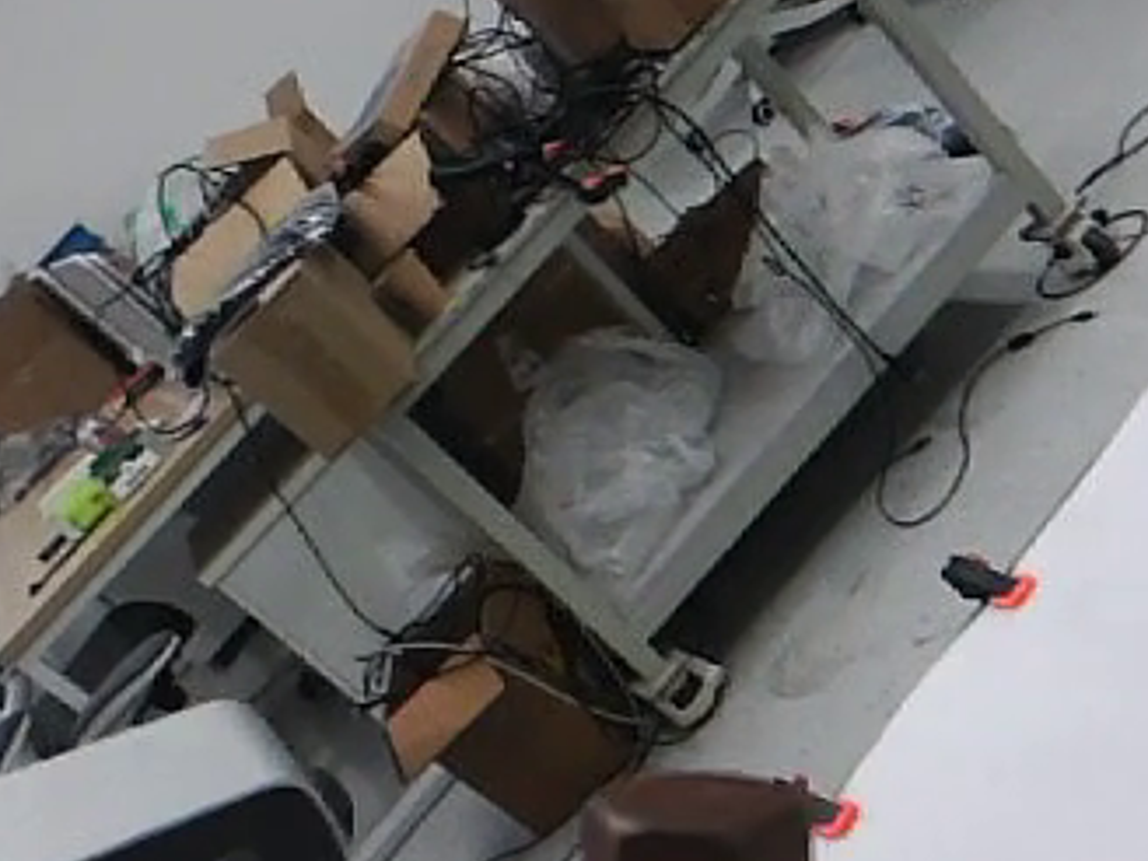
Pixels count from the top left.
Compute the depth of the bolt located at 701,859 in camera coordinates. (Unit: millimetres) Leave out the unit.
102
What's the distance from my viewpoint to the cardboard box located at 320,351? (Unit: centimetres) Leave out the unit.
237.3
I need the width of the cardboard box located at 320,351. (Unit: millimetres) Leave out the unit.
227
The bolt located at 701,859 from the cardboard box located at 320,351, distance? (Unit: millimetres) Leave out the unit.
2345
